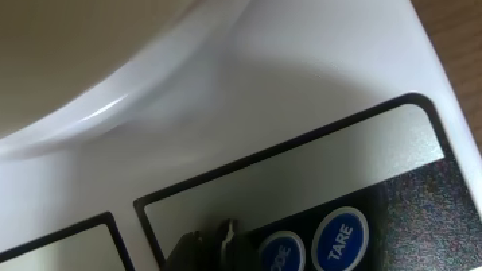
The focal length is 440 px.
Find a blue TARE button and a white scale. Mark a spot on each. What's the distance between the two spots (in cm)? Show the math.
Blue TARE button: pixel (339, 243), depth ≈ 9.2 cm
White scale: pixel (82, 213), depth ≈ 9.7 cm
Offset in the image plane ≈ 5.6 cm
Depth offset = 9.7 - 9.2 = 0.5 cm
Distance = sqrt(offset in the image plane^2 + depth offset^2) = sqrt(5.6^2 + 0.5^2) = 5.6 cm
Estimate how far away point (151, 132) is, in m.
0.097
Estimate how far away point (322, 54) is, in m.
0.094
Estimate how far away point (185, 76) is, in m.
0.097
